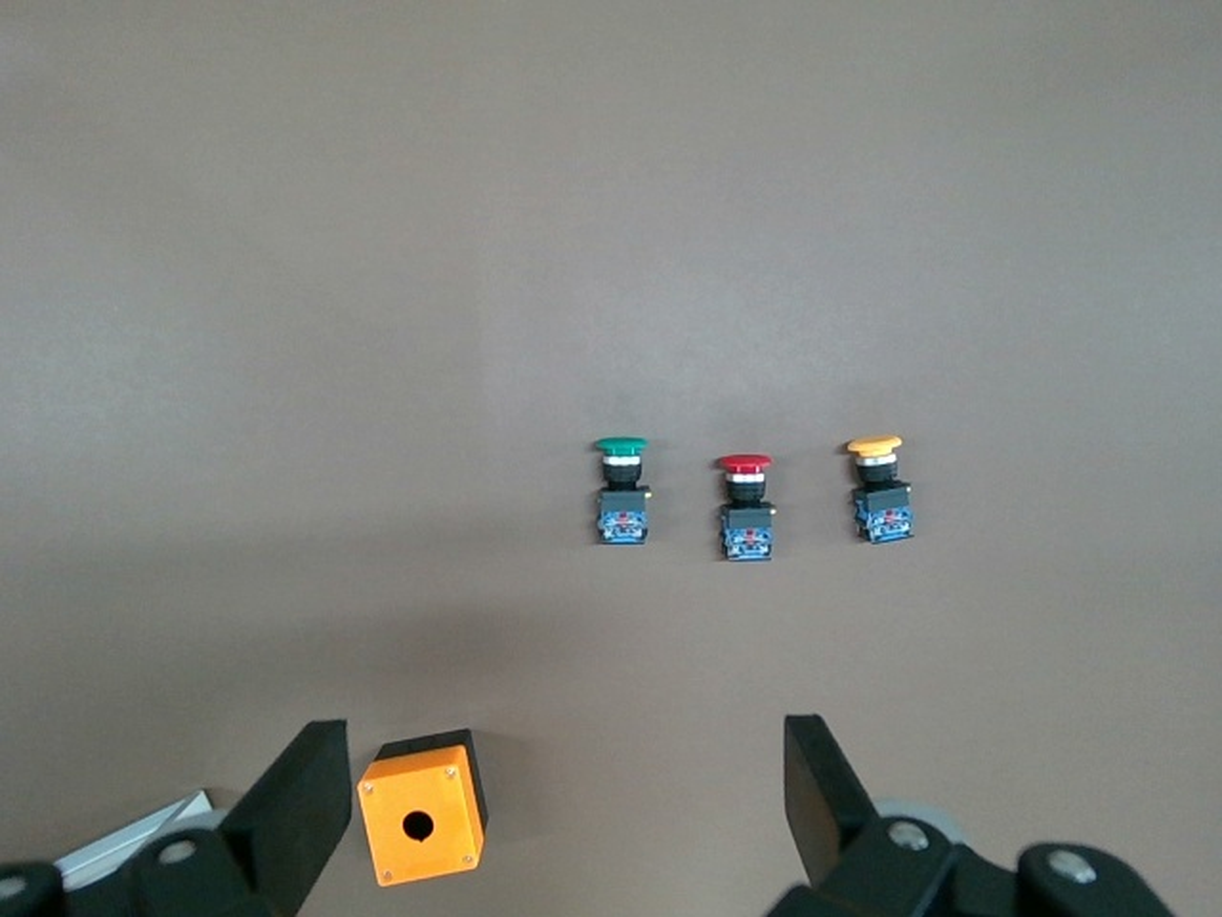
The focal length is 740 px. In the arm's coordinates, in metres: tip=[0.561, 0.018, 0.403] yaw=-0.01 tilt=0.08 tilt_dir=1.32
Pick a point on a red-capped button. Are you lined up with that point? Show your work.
Red-capped button: at (736, 463)
Where the gripper would land: (586, 520)
Offset right in the image ≈ 0.112 m
Offset up in the image ≈ 0.044 m
Image right, in the arm's axes = (cos(yaw), sin(yaw)) = (cos(-0.01), sin(-0.01)) = (1.000, -0.010)
Image up, in the arm's axes = (-sin(yaw), cos(yaw)) = (0.010, 1.000)
Move = offset right × image right + offset up × image up = 0.112 × (1.000, -0.010) + 0.044 × (0.010, 1.000) = (0.112, 0.043) m
Goal = tip + move = (0.561, 0.018) + (0.112, 0.043) = (0.673, 0.061) m
Length of the move = √(0.112² + 0.043²) = 0.120 m
Lined up (within 0.02 m)? 0.120 ≥ 0.02, so no
